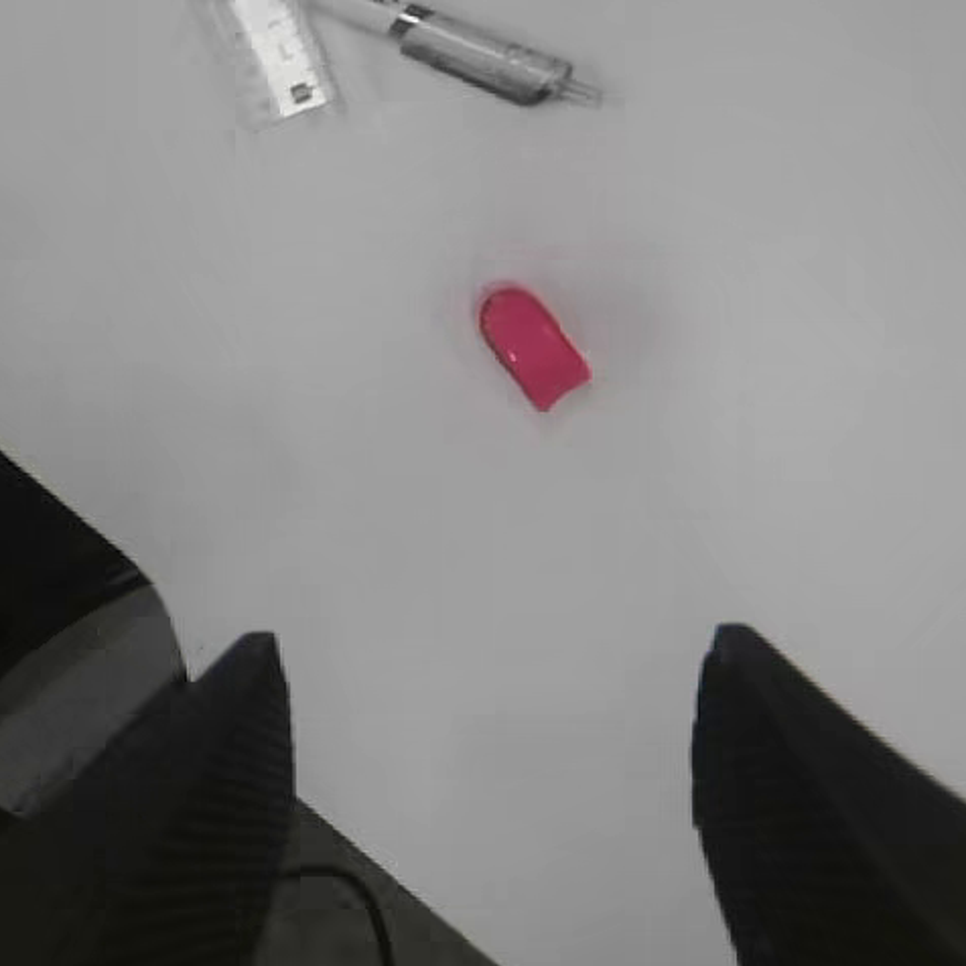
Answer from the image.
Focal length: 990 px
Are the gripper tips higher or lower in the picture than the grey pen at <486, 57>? lower
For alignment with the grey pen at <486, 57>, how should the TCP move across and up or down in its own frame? right by 0.3 centimetres / up by 5.7 centimetres
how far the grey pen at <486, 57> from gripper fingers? 21.6 centimetres
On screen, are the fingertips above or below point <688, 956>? above
